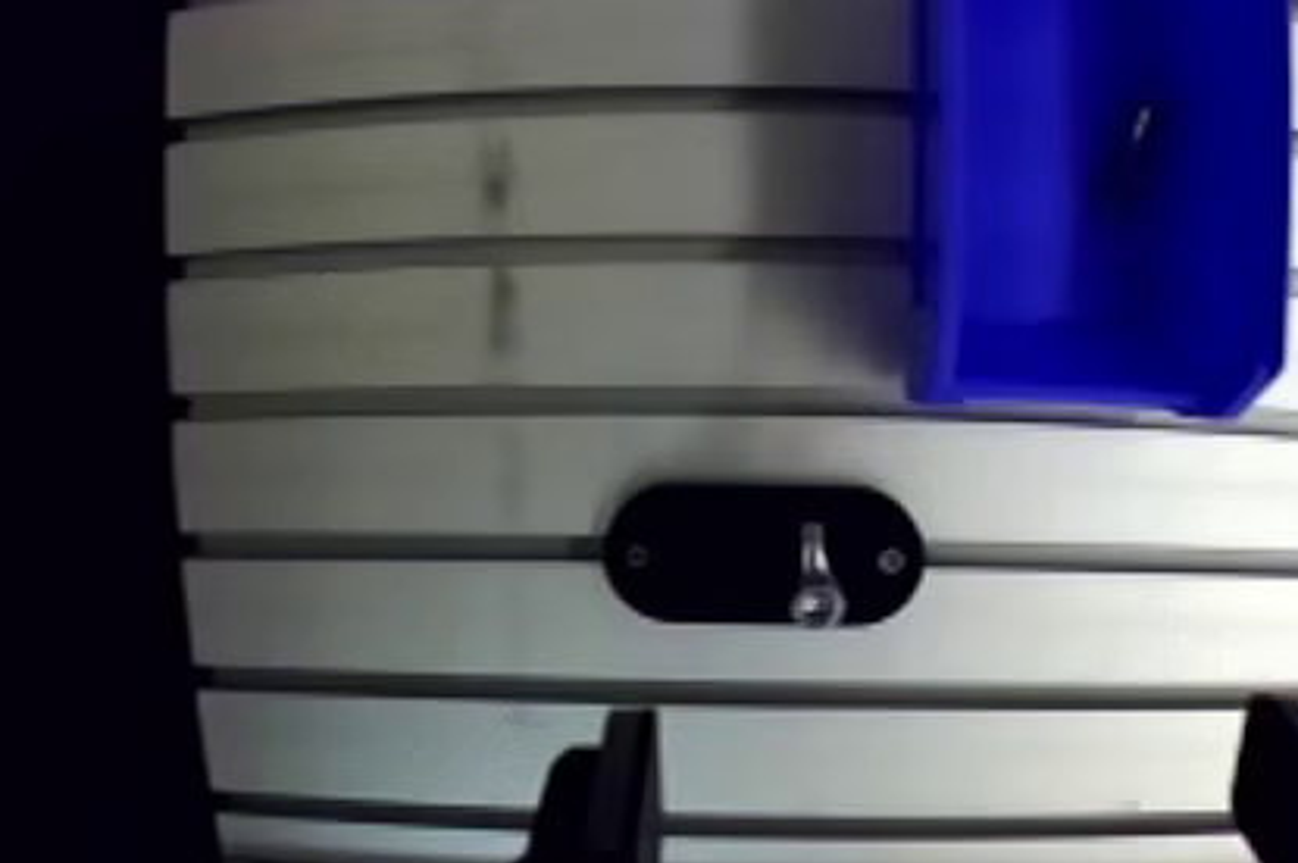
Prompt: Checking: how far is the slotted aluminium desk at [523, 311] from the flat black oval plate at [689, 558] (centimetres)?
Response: Approximately 9.8 cm

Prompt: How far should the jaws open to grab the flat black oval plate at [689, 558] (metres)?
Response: Approximately 0.045 m

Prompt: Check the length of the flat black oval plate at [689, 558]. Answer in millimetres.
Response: Approximately 106 mm

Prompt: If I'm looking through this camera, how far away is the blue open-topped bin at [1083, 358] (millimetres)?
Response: Approximately 362 mm

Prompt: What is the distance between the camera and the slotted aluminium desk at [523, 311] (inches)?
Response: Approximately 15.0 in

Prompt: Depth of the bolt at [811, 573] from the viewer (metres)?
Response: Approximately 0.372 m

